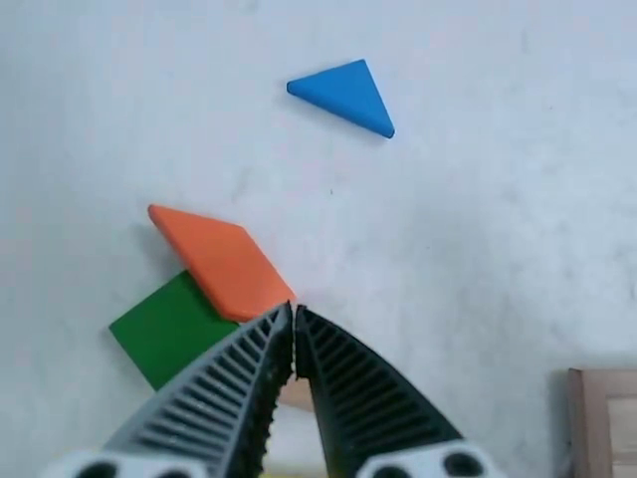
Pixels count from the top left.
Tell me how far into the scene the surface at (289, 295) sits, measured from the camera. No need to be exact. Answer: It's roughly 0.16m from the lens.
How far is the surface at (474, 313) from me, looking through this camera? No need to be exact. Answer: 0.17m or so.
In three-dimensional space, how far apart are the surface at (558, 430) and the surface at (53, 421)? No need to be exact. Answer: roughly 0.18m
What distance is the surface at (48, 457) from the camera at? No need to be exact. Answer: 0.15m, roughly.
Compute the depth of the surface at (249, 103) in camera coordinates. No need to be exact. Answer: That's 0.18m.
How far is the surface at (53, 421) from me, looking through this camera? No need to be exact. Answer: Depth: 0.16m.
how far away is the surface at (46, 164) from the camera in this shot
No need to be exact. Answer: Depth: 0.17m.
